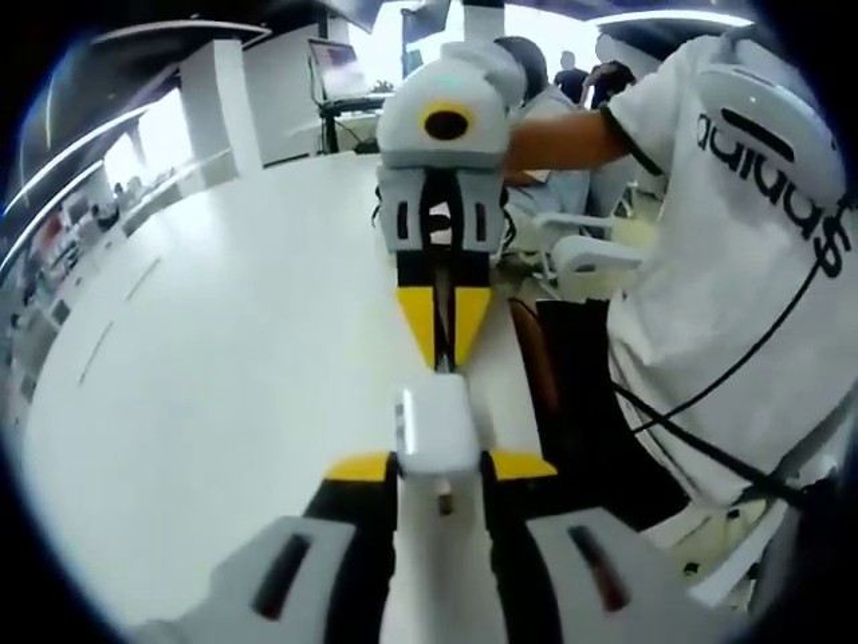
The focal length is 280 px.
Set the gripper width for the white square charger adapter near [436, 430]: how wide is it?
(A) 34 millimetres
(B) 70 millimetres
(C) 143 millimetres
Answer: A
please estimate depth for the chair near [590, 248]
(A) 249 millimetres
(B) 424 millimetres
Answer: B
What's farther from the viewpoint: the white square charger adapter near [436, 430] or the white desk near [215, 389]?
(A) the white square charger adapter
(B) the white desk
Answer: B
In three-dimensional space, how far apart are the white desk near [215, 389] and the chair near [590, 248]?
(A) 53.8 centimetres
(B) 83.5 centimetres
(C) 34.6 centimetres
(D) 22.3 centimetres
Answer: A
